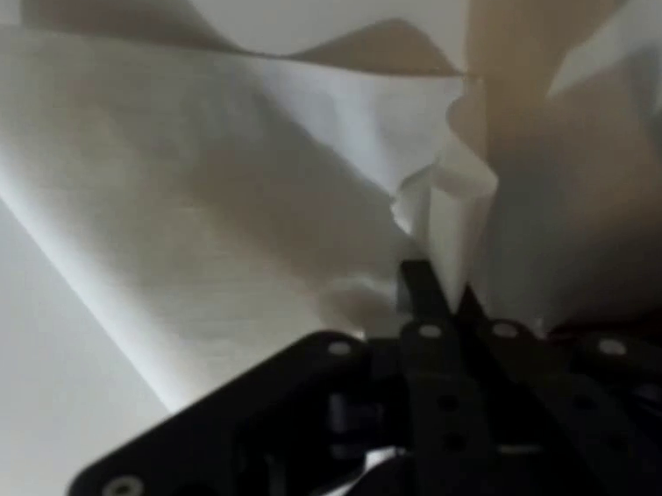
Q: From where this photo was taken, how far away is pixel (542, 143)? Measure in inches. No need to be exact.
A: 7 inches
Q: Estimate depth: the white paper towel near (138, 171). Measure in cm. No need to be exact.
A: 15 centimetres
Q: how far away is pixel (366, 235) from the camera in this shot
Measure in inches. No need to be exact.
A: 7 inches
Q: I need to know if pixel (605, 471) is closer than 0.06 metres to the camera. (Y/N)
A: N
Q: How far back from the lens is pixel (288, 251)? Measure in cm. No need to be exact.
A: 16 centimetres
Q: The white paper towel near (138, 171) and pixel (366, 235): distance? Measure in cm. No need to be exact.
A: 6 centimetres
